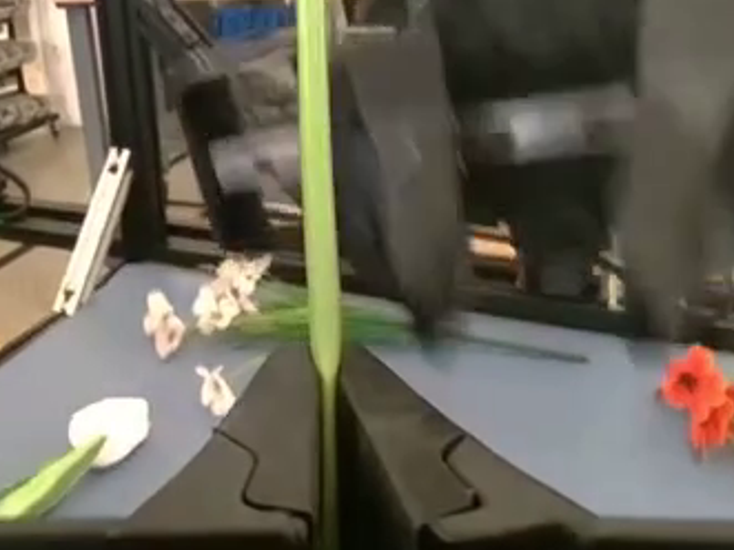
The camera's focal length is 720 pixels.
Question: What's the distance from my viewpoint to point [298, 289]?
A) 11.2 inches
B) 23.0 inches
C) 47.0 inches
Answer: B

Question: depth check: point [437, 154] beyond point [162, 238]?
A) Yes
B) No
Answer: B

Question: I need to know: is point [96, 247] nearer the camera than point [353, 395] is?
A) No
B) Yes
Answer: A

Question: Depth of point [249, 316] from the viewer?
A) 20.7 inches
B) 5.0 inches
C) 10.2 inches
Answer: A

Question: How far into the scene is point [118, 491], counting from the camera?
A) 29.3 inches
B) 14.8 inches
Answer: B

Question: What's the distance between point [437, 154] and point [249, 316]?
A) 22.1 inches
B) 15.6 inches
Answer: B

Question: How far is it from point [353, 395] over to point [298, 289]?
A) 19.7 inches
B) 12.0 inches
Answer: A

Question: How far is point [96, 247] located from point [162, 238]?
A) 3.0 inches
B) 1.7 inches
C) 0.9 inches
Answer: A

